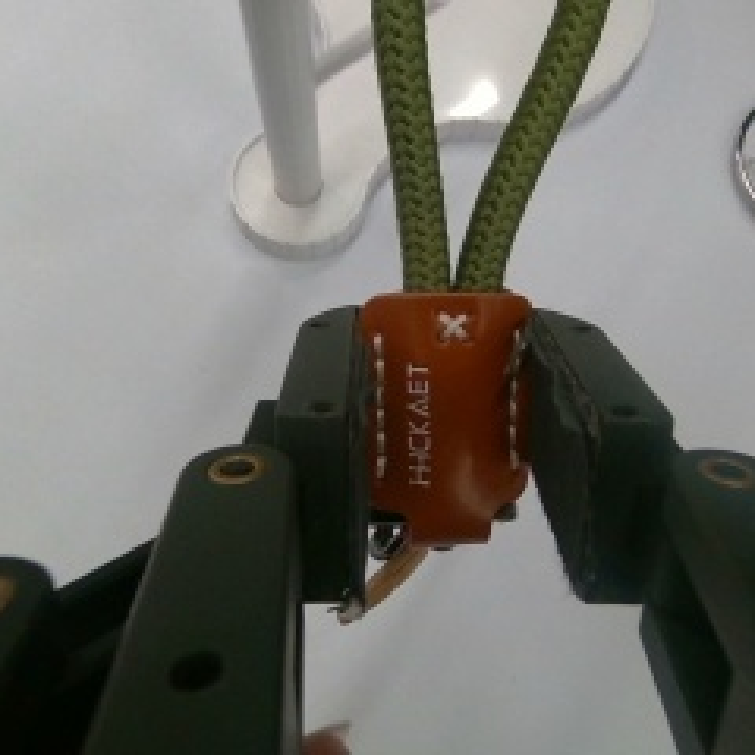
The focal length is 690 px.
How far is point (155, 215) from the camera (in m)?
0.291
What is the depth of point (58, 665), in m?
0.062
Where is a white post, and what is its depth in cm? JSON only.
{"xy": [297, 152], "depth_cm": 24.7}
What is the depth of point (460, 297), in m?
0.093
